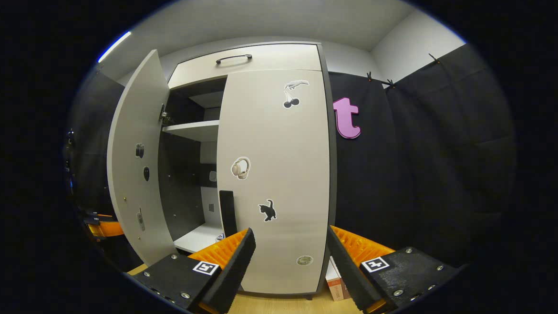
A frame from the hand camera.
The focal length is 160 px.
How far does the black cat sticker at pixel x=267, y=210 lie from the point of view of this shot? No need to be exact. Answer in a sentence.
Answer:
The picture puts the black cat sticker at pixel x=267, y=210 at a depth of 31 cm.
Distance between the headphone sticker at pixel x=241, y=168 and the black cat sticker at pixel x=267, y=210 please
No need to be exact. Answer in a sentence.
Answer:
Measured point to point, the headphone sticker at pixel x=241, y=168 and the black cat sticker at pixel x=267, y=210 are 12 cm apart.
Estimate depth: the surface at x=265, y=175. No need to be exact. Answer in a sentence.
Answer:
Judging by eye, the surface at x=265, y=175 is 32 cm from the camera.
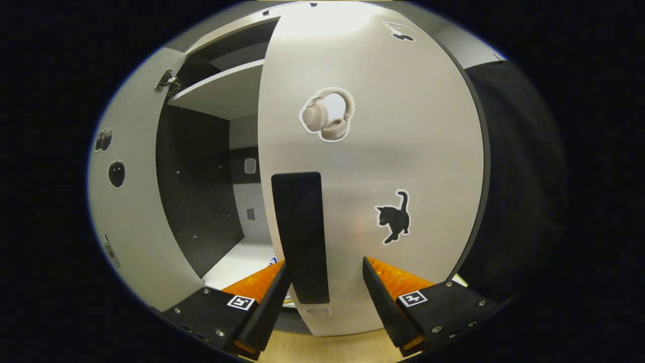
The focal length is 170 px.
How far does the surface at x=270, y=284 lie from the point of view of this shot? No need to be exact. Answer in a sentence.
Answer:
The picture puts the surface at x=270, y=284 at a depth of 10 cm.
Distance between the shelf at pixel x=227, y=96 and the surface at x=258, y=160 please
No need to be exact. Answer in a sentence.
Answer:
Measured point to point, the shelf at pixel x=227, y=96 and the surface at x=258, y=160 are 24 cm apart.
Estimate depth: the shelf at pixel x=227, y=96. No need to be exact. Answer in a sentence.
Answer:
Judging by eye, the shelf at pixel x=227, y=96 is 24 cm from the camera.
